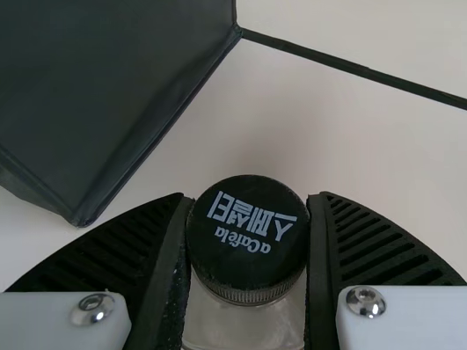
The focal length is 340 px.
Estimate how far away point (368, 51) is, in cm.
41.0
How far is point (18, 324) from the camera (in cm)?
6.3
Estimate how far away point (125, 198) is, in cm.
30.8
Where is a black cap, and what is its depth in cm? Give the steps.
Pixel: (249, 220)
Endpoints: (247, 175), (247, 303)
Apparent size = 303 - 175 = 128 px
Actual size ≈ 4.1 cm
Depth = focal length * actual size / apparent size = 340 * 4.1 / 128 = 10.9 cm
